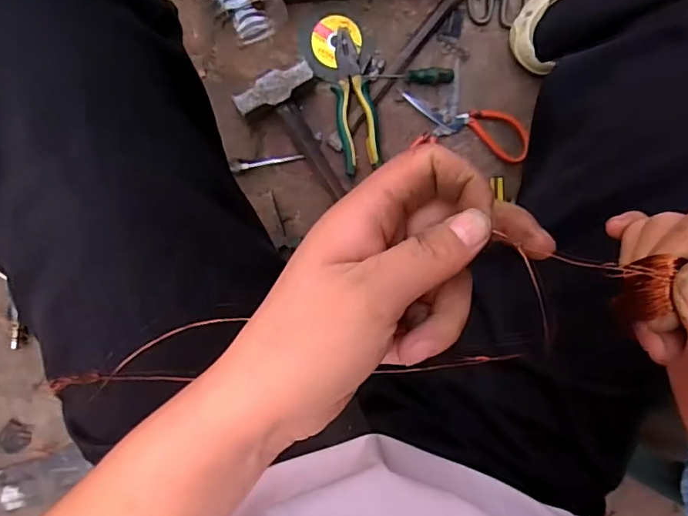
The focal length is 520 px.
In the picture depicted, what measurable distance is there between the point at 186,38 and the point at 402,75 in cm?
28.5

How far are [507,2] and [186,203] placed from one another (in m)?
0.598

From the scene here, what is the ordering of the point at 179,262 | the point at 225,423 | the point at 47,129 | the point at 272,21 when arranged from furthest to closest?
the point at 272,21, the point at 179,262, the point at 47,129, the point at 225,423

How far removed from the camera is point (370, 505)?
27.4 cm

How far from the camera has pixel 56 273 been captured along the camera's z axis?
11.01 inches

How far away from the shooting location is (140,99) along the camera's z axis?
27.6 centimetres

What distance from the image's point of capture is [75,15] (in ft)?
0.825

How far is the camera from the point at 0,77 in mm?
232

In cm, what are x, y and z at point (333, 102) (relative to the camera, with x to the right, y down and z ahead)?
(-1.4, -21.1, 69.8)

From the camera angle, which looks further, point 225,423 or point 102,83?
point 102,83

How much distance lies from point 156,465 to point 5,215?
0.496 ft

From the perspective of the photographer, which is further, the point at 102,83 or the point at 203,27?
the point at 203,27

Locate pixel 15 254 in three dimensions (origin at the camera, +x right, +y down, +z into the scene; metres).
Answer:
(-0.173, -0.002, 0.276)

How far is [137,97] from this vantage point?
27.4 cm

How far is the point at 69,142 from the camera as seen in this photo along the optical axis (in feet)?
0.827

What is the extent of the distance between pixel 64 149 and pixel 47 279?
76mm

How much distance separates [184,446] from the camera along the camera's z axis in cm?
19.5

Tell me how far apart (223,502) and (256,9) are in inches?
24.15

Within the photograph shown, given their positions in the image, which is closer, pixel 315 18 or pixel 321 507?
pixel 321 507

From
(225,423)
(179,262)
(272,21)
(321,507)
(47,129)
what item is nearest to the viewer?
(225,423)

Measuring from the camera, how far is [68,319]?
0.296 metres

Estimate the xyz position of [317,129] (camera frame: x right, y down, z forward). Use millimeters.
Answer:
(-37, -176, 707)

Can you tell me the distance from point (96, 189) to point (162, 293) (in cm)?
7.1
